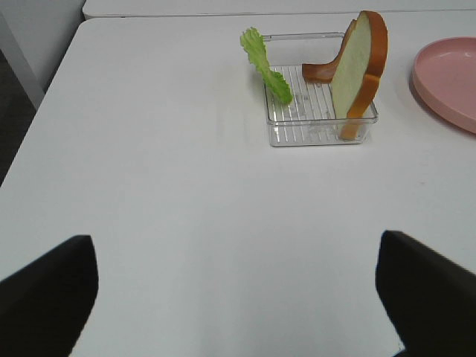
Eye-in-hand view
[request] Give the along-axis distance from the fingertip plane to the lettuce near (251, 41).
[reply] 43.0 cm
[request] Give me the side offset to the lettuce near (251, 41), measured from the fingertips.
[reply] Right 2.7 cm
